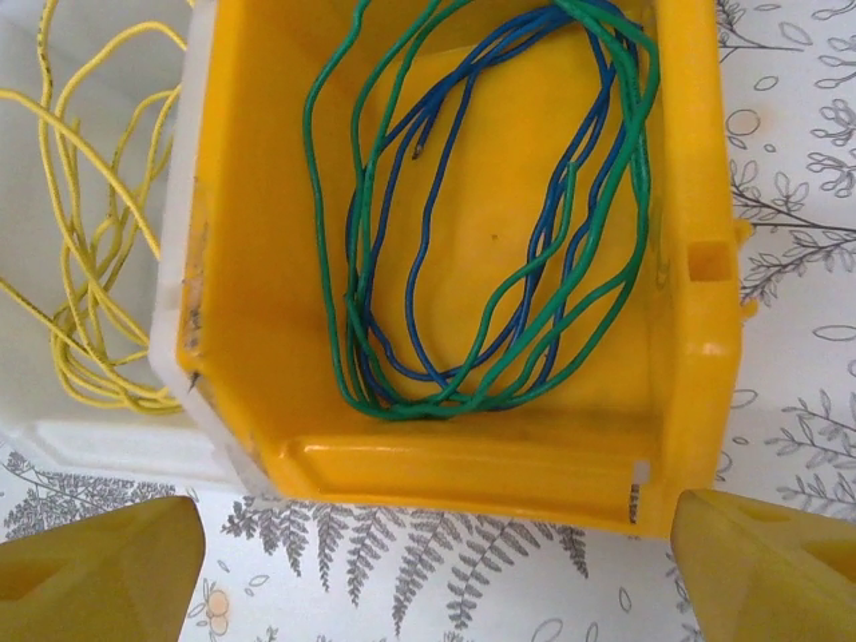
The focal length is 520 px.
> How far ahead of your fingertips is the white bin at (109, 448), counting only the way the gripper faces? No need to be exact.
Roughly 8 centimeters ahead of the tips.
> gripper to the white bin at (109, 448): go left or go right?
Left, no doubt.
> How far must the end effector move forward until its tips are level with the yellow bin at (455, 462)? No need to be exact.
Something like 4 centimeters.
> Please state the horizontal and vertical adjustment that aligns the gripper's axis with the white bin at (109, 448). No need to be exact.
It's 12 centimeters to the left and 5 centimeters down.
